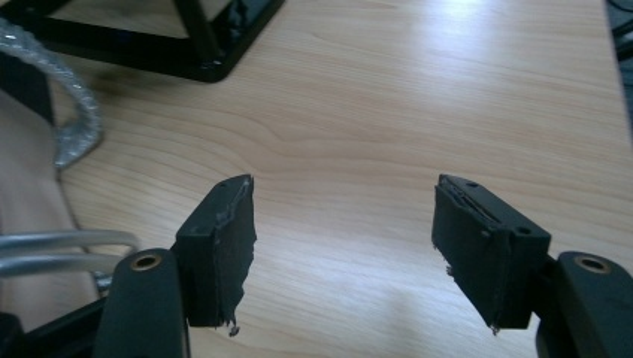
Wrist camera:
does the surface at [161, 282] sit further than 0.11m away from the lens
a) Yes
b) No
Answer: b)
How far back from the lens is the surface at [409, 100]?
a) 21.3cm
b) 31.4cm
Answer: a)
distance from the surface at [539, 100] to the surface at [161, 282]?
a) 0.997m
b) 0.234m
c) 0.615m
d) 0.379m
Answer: b)
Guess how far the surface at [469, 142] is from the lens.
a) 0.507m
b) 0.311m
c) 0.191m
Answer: c)
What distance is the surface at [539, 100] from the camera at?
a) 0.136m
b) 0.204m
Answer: b)
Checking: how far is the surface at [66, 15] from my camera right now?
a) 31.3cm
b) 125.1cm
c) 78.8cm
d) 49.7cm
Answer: a)
